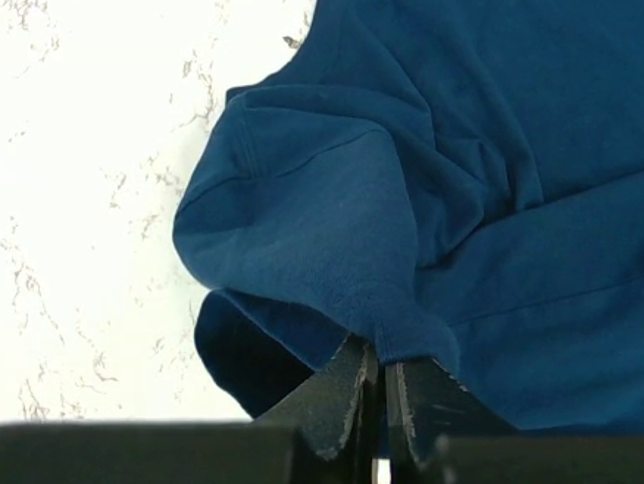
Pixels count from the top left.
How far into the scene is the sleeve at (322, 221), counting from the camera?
0.226 metres

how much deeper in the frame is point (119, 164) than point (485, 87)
0.061 metres

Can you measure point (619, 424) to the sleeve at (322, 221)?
0.211 metres

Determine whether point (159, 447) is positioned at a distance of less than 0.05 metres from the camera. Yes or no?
yes

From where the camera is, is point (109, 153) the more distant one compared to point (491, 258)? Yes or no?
yes

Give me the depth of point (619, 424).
0.301 metres

